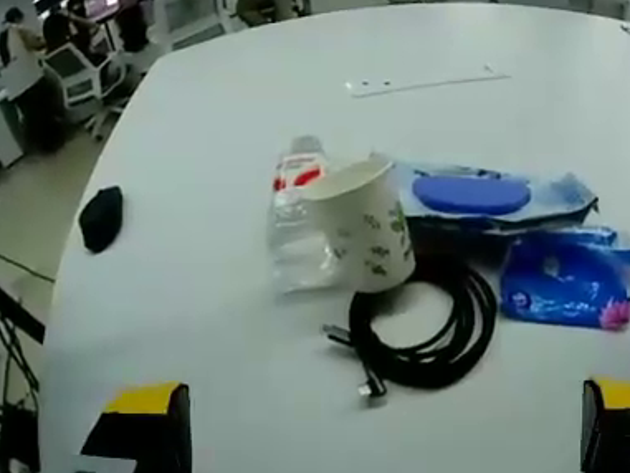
The estimated depth of the spot at pixel column 357, row 339 from the camera is 234 millimetres.
The camera is separated from the spot at pixel column 172, row 48 by 2034 millimetres.
For the spot at pixel column 387, row 60 versus the spot at pixel column 144, row 30, the deeper object is the spot at pixel column 144, row 30.
In this image, the depth of the spot at pixel column 536, row 389 is roughly 196 millimetres.
The camera is separated from the spot at pixel column 268, row 412 by 229 millimetres.
The range from the camera to the spot at pixel column 214, row 295 is 303 millimetres.
The direct distance between the spot at pixel column 387, row 60 and the spot at pixel column 214, row 295 works out to 514 millimetres.
The actual distance between the spot at pixel column 536, row 389 and the spot at pixel column 144, row 30 is close to 4605 millimetres.
